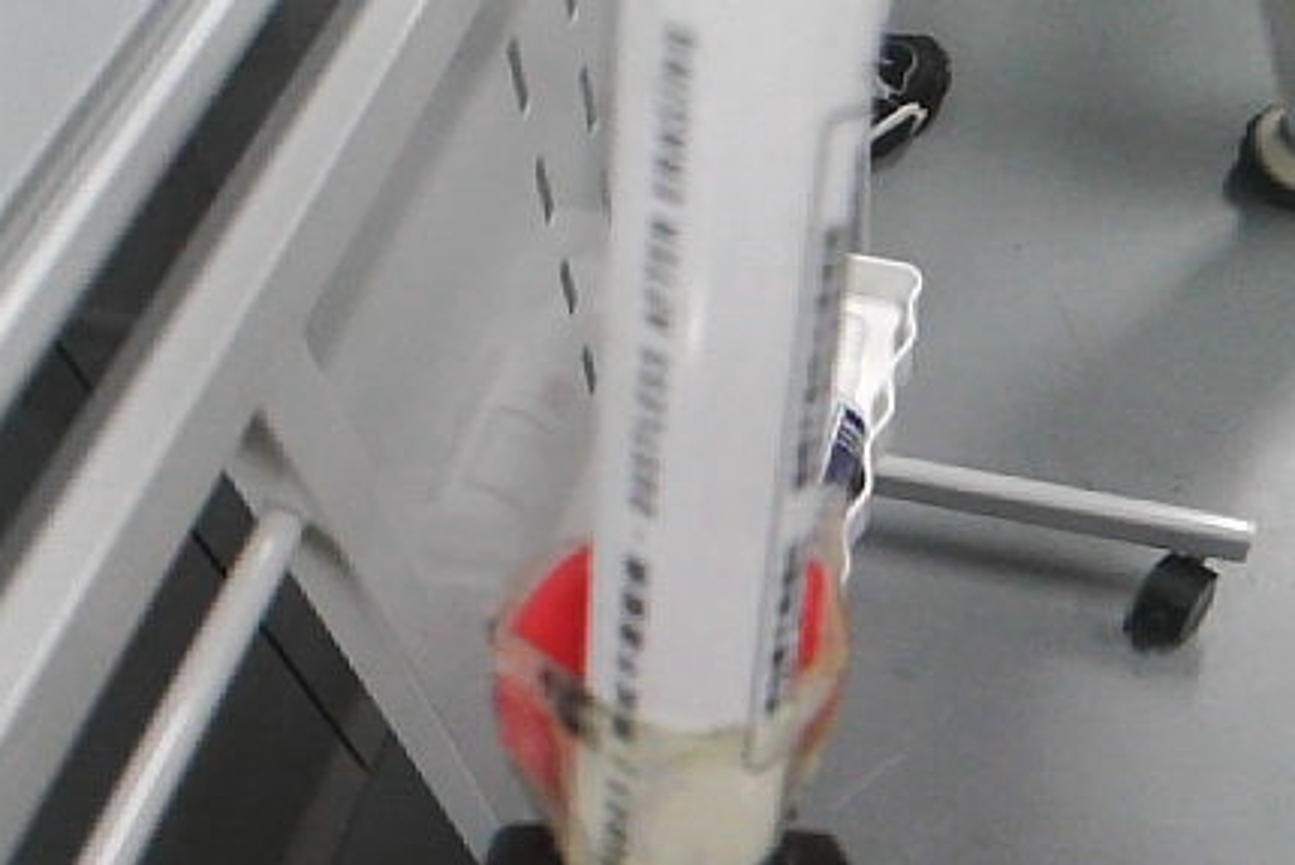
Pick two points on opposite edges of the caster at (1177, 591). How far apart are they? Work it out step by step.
Real size ≈ 7.8 cm
Opposite edges: (1148, 650), (1194, 558)
Size in pixels = √((1194 - 1148)² + (650 - 558)²) = 103 px
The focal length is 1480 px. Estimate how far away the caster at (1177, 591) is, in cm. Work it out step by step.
Distance = focal length × real size / size in pixels = 1480 × 7.8 / 103 = 112.1 cm
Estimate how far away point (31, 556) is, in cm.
25.3
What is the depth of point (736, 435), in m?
0.080
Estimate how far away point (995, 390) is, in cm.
122.9
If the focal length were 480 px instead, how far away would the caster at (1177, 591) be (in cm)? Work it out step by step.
Distance = focal length × real size / size in pixels = 480 × 7.8 / 103 = 36.3 cm
